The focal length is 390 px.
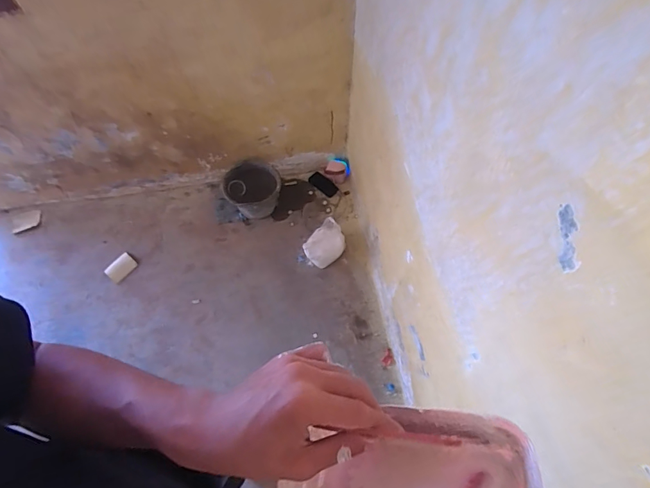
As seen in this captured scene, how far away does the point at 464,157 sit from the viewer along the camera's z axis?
694 millimetres

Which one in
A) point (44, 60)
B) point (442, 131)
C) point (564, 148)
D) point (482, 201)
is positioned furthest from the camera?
point (44, 60)

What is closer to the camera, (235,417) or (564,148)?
(235,417)

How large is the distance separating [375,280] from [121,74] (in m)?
1.23

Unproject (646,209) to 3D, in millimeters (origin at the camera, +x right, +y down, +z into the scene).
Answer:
(283, -30, 347)

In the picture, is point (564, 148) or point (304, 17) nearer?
point (564, 148)

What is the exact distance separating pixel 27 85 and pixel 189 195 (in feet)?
2.49

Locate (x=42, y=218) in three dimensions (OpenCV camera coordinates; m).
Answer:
(-1.372, -0.123, 1.918)

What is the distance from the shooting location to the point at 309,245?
170.9 cm

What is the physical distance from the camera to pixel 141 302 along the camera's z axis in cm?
171.2

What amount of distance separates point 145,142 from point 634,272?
1773 millimetres

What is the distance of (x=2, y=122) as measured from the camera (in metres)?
1.52

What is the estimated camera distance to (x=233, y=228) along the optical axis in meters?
1.86

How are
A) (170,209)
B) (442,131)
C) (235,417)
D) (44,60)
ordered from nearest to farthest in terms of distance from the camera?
(235,417) → (442,131) → (44,60) → (170,209)

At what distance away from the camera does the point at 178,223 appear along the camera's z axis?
186.4cm

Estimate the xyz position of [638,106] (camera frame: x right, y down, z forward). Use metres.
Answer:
(0.273, -0.119, 0.343)

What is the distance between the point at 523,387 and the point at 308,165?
156.3 cm

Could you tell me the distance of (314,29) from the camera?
1.43m

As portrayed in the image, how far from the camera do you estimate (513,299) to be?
0.59m

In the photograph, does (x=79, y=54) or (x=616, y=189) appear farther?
(x=79, y=54)

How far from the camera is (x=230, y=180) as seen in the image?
186.7 centimetres

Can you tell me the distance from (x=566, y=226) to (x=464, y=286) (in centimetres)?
32.2

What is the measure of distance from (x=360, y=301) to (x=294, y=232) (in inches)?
18.03
